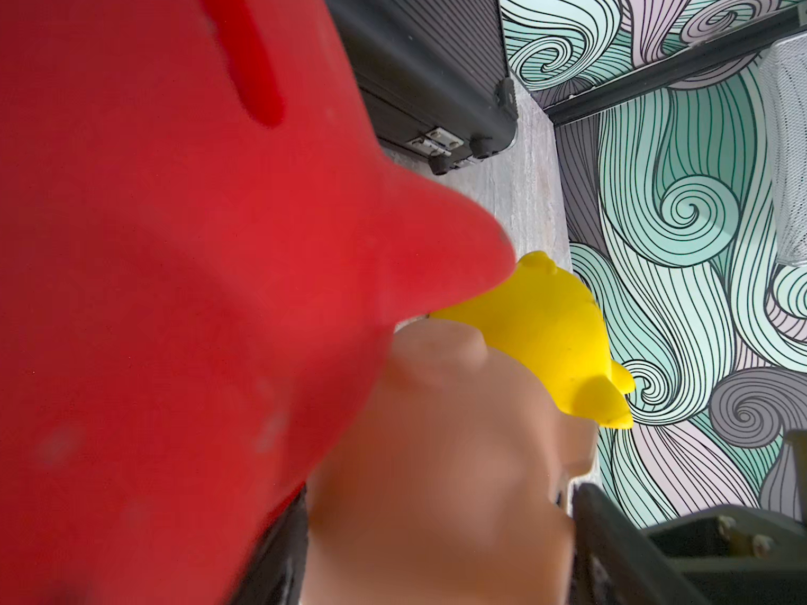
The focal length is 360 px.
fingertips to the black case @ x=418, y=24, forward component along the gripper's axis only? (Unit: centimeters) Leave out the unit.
12.5
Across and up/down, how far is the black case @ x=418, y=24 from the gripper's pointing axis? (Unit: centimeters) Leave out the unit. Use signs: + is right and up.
[-0.7, 11.7]
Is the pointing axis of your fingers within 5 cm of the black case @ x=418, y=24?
Nope
